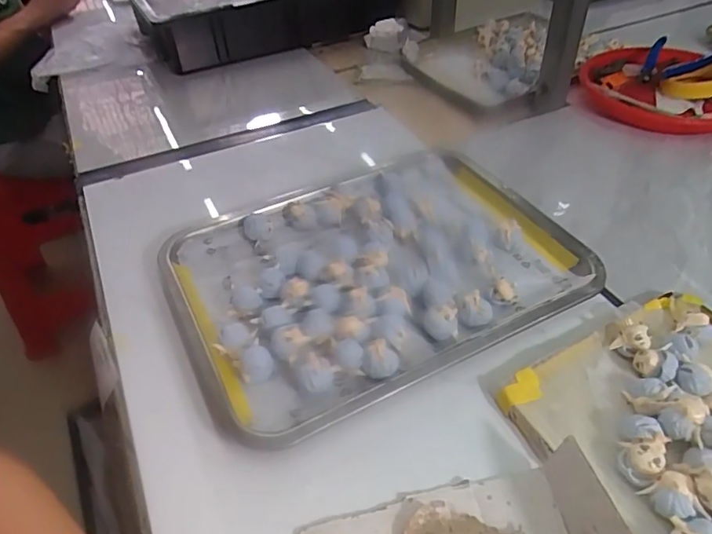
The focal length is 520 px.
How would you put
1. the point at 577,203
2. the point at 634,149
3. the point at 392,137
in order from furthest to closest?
1. the point at 392,137
2. the point at 634,149
3. the point at 577,203

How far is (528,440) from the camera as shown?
364 mm

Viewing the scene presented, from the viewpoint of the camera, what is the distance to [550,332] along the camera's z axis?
17.21 inches

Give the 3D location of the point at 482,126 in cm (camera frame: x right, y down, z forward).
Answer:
(16.8, -18.8, 69.3)

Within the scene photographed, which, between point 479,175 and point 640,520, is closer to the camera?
point 640,520

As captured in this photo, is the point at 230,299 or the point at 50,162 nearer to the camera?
the point at 230,299

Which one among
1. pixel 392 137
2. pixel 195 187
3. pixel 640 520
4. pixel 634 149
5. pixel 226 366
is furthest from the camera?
pixel 195 187

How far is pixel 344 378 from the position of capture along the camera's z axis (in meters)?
0.402

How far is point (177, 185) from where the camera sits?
112.4 centimetres

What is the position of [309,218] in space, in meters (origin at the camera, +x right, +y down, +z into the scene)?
(-0.048, -0.050, 0.543)

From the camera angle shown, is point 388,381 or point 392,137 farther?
point 392,137

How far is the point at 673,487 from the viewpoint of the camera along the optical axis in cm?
31.6

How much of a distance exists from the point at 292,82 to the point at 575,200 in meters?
0.560

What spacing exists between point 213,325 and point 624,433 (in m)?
0.314

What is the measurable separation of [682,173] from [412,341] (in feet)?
1.330

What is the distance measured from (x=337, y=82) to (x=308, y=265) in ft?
1.777

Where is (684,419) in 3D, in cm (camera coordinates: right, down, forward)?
(21.5, 10.0, 34.0)

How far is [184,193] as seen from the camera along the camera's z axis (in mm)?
1128

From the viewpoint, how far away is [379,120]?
72.7 cm

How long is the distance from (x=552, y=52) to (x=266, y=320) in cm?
55.1

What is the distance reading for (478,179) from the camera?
572 millimetres

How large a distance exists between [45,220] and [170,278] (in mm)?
987

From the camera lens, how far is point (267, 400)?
0.391 metres
